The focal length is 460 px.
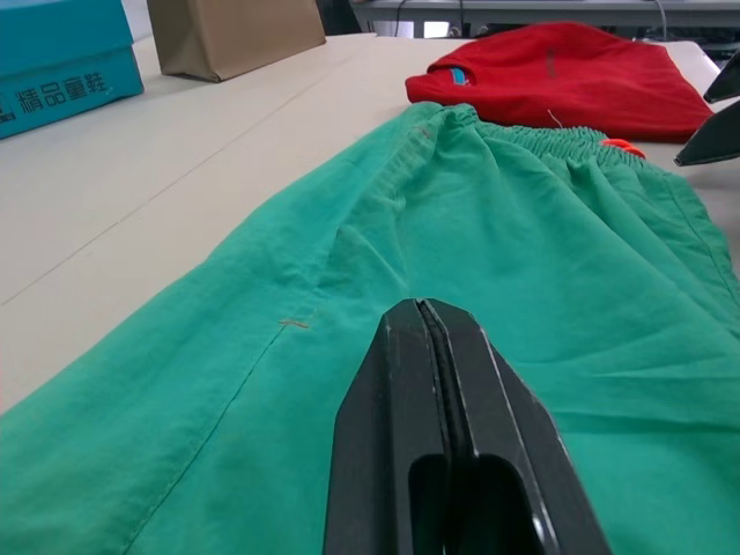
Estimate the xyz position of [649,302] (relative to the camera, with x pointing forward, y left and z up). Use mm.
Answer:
(134, -83, -8)

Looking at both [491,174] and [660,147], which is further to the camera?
[660,147]

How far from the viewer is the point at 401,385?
63mm

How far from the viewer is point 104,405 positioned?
0.342 feet

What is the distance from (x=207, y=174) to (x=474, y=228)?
21.5 cm

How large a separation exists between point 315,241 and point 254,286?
29 millimetres

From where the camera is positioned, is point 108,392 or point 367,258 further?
point 367,258

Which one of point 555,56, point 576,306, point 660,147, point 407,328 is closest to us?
point 407,328

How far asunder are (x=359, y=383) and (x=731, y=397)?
0.093m

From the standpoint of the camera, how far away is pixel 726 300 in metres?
0.151

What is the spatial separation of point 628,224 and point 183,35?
0.499 m

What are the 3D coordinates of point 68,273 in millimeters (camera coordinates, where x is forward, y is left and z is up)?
(230, 153, 1)

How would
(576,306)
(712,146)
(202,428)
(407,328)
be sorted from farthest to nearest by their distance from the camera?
(712,146) > (576,306) > (202,428) > (407,328)

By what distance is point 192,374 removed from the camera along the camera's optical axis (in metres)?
0.115

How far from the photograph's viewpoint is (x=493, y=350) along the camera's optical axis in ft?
0.231

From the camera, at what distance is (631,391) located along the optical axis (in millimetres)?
110

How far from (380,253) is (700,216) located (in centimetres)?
15.4

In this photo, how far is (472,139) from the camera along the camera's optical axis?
0.254 meters

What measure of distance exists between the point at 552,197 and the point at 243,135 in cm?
27.9

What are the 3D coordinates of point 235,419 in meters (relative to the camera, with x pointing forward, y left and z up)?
(0.104, 0.031, -0.033)

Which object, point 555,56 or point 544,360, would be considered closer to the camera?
point 544,360

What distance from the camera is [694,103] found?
32.7cm

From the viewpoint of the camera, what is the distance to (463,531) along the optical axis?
61mm
